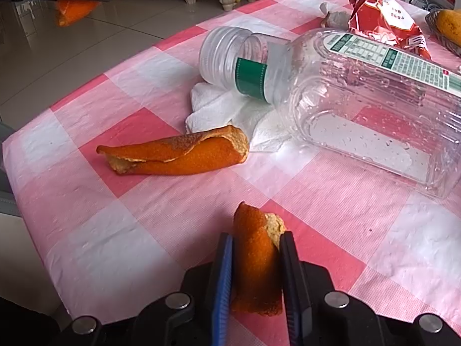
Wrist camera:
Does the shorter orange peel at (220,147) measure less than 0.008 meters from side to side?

No

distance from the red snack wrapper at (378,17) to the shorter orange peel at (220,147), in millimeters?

191 millimeters

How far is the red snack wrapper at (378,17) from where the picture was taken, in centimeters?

23 centimeters

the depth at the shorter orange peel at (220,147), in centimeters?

15 centimeters

